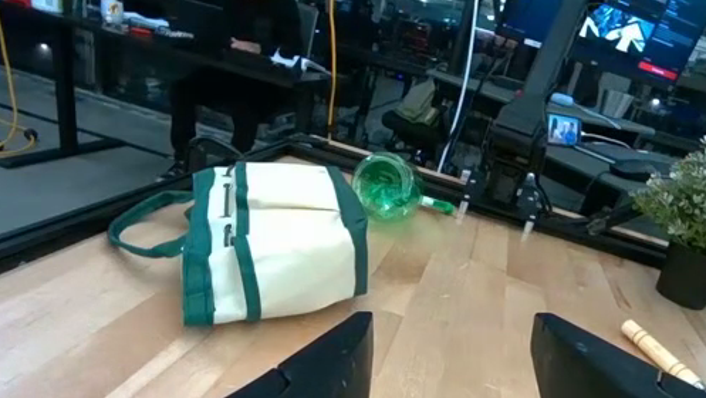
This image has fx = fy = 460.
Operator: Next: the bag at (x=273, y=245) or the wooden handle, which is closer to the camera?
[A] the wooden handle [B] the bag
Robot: B
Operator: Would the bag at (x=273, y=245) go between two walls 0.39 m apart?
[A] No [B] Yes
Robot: B
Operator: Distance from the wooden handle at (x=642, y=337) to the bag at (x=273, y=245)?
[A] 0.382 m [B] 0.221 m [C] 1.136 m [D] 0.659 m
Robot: A
